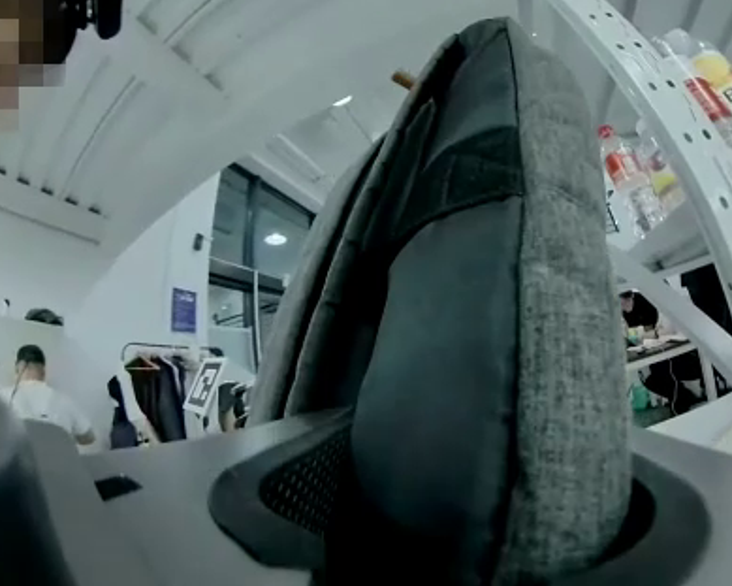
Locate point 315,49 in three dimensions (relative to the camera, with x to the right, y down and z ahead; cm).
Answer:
(-32.1, -112.8, 112.8)

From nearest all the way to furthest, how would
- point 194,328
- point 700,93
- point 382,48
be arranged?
point 700,93 < point 382,48 < point 194,328

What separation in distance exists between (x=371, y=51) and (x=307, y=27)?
34.9cm

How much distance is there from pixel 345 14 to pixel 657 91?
1475 mm

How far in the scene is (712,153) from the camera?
8.9 centimetres

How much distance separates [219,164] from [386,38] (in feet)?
3.994

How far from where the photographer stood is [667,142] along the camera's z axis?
0.116 m

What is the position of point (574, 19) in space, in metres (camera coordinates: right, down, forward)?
(0.194, -0.288, 0.161)

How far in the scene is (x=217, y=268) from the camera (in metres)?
3.783

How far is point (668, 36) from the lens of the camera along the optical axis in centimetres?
11.8

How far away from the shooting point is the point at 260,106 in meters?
1.335

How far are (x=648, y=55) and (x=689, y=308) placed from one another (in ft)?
0.880

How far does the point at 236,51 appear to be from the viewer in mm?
1174

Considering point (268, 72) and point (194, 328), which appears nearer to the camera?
point (268, 72)

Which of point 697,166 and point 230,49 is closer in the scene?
point 697,166

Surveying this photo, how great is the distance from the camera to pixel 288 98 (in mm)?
1296

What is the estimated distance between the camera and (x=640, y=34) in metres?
0.118

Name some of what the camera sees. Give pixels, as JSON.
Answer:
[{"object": "backpack", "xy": [495, 419]}]
